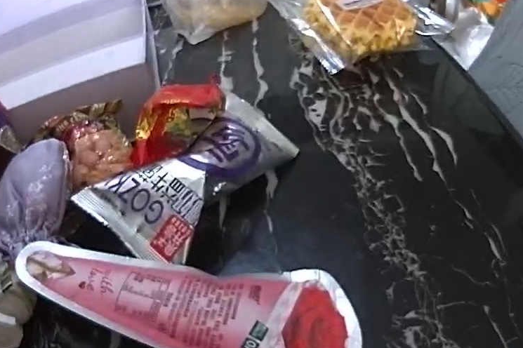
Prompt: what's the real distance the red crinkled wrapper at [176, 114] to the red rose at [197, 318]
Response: Just about 10.7 centimeters.

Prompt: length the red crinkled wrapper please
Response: I'd guess 5.8 centimeters.

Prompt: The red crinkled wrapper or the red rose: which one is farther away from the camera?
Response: It would be the red crinkled wrapper.

